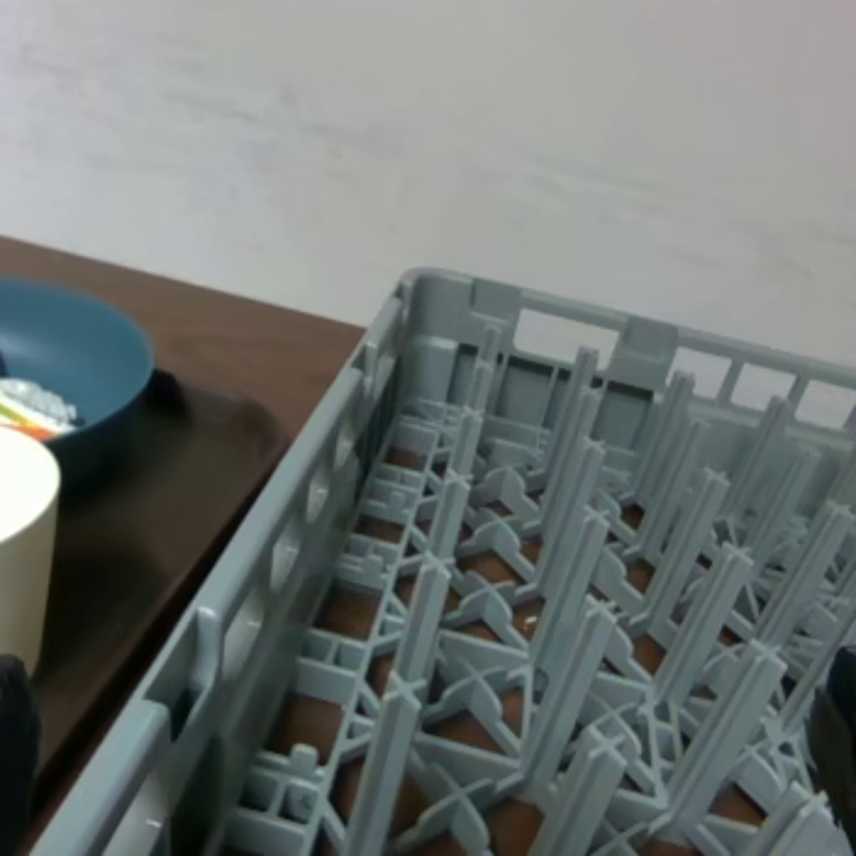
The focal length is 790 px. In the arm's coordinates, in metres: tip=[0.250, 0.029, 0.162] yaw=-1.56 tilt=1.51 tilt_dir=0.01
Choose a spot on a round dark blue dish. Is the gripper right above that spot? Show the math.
Round dark blue dish: pixel (69, 347)
Spot straight below the gripper: below the picture
Error right in the picture ≈ -0.185 m
Error up in the picture ≈ 0.360 m
Picture right, in the arm's axes = (cos(yaw), sin(yaw)) = (cos(-1.56), sin(-1.56)) = (0.011, -1.000)
Picture up, in the arm's axes = (-sin(yaw), cos(yaw)) = (1.000, 0.011)
Move = error right * picture right + error up * picture up = -0.185 * (0.011, -1.000) + 0.360 * (1.000, 0.011) = (0.358, 0.189) m
New position = tip + move = (0.250, 0.029) + (0.358, 0.189) = (0.608, 0.218) m
Length of the move = sqrt(0.358^2 + 0.189^2) = 0.405 m
Lined up (within 0.02 m)? 0.405 >= 0.02, so no
